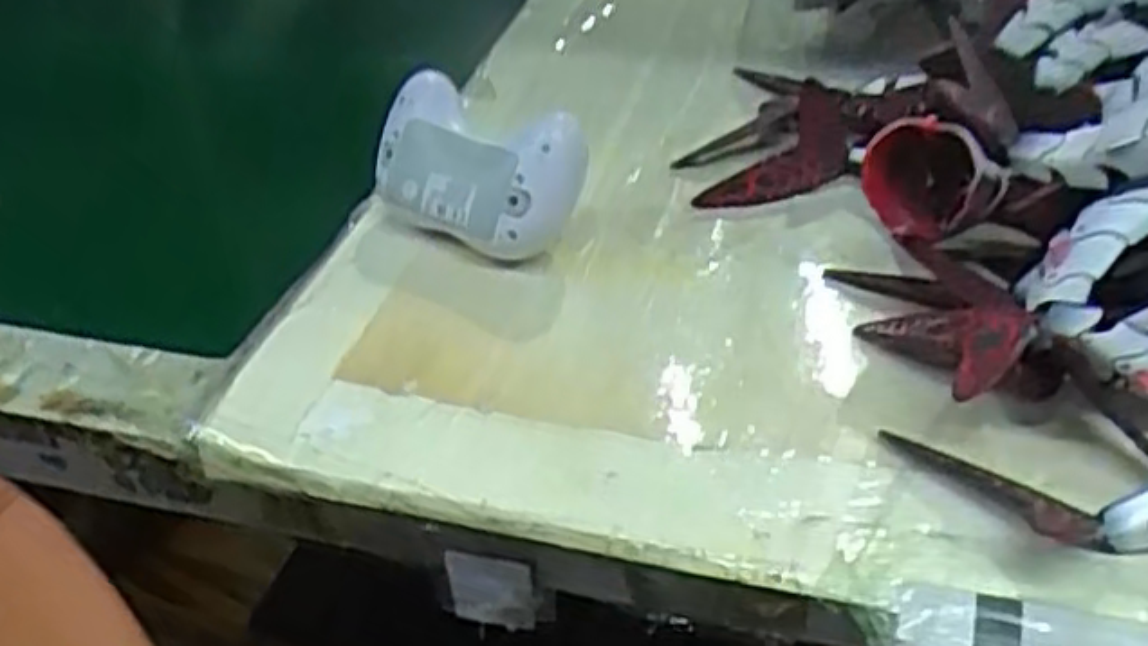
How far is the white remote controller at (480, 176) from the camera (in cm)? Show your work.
Edges: (380, 136), (576, 201)
Physical size ≈ 10.2 cm
Size in the image = √((576 - 380)² + (201 - 136)²) = 206 px
Focal length ≈ 1130 px
Depth = focal length · physical size / size in the image = 1130 · 10.2 / 206 = 56.0 cm
